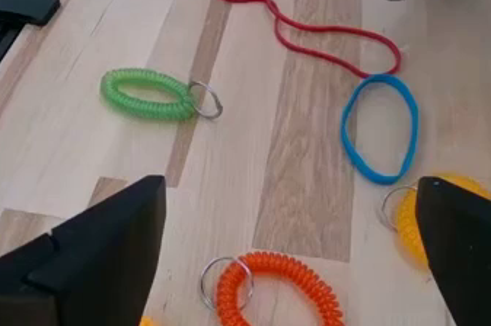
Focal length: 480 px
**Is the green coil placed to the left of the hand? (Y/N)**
Y.

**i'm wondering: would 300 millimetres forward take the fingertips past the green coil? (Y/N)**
Y.

